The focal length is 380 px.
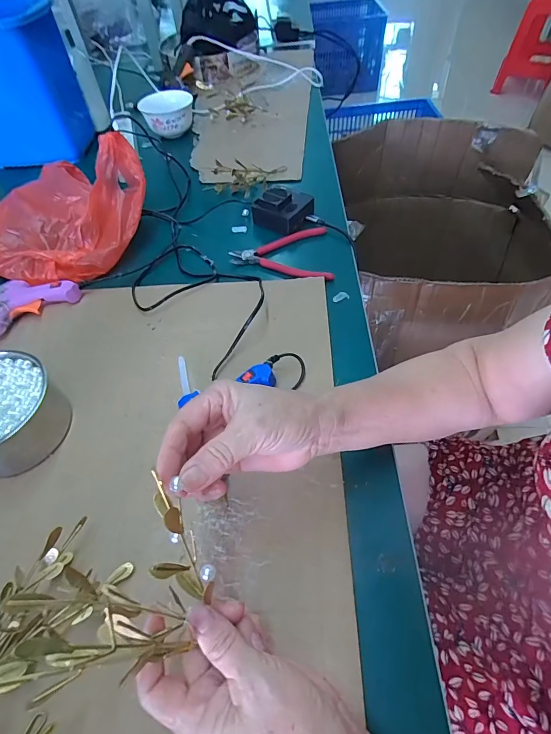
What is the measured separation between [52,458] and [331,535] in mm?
299

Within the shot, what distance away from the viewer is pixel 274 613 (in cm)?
30.6

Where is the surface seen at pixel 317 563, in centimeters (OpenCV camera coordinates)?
(3.6, 16.7, 32.6)

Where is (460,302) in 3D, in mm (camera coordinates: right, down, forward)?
(270, -93, 559)

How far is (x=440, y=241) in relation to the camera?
1086 mm

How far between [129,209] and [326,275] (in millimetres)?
314

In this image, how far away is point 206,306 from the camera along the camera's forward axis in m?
0.510

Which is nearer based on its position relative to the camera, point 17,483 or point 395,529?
point 395,529

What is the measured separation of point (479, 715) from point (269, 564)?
0.243 metres

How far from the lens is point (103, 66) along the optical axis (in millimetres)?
1211

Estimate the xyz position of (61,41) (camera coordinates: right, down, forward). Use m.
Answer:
(-0.432, -0.655, 0.772)

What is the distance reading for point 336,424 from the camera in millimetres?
285

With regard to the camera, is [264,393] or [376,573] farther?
[376,573]

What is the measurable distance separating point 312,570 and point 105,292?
0.443 meters

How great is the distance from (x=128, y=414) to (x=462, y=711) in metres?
0.437

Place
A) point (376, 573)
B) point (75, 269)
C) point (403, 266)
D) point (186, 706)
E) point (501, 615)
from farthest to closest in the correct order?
1. point (403, 266)
2. point (75, 269)
3. point (501, 615)
4. point (376, 573)
5. point (186, 706)

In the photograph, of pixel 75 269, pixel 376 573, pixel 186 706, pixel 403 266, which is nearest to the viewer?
pixel 186 706

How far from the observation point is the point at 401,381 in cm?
33.4

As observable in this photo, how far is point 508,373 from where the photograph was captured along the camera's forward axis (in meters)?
0.321

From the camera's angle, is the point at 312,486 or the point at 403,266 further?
the point at 403,266

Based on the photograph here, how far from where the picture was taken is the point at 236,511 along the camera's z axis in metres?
0.353

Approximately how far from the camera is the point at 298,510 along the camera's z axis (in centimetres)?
35.0

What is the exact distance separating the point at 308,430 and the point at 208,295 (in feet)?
1.019
